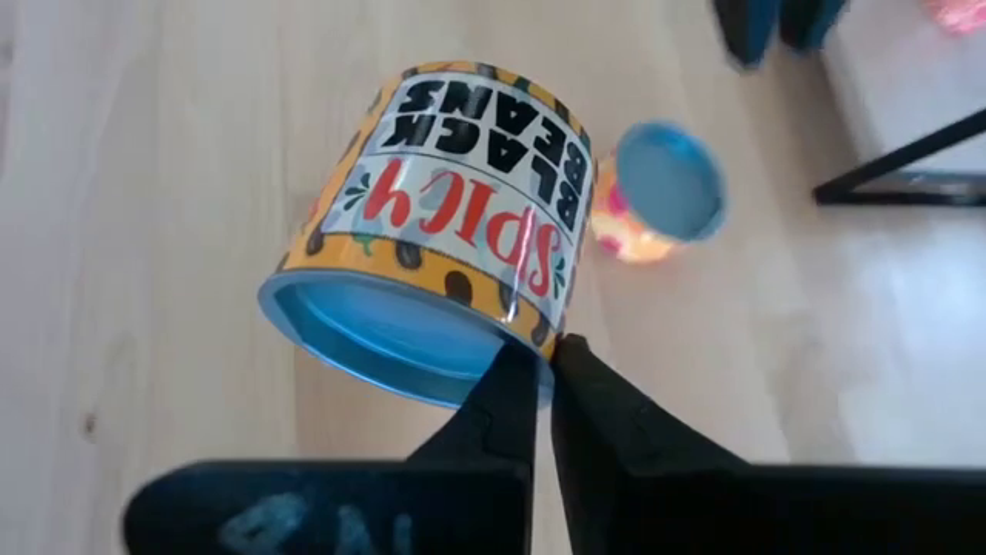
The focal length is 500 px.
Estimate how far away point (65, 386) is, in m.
0.17
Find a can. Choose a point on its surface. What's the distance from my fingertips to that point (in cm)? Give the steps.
Where the fingertips would meet: at (538, 359), depth ~ 10.9 cm
Can: at (422, 276), depth ~ 8.2 cm
Ahead = object depth - fingertip depth = 8.2 - 10.9 = -2.7 cm
Right of the fingertips ~ -2.2 cm
Down from the fingertips ~ -1.8 cm
Distance = sqrt(ahead**2 + right**2 + down**2) = sqrt((-2.7)**2 + (-2.2)**2 + (-1.8)**2) = 3.9 cm
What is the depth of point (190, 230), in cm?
19.5
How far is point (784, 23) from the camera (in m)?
0.12
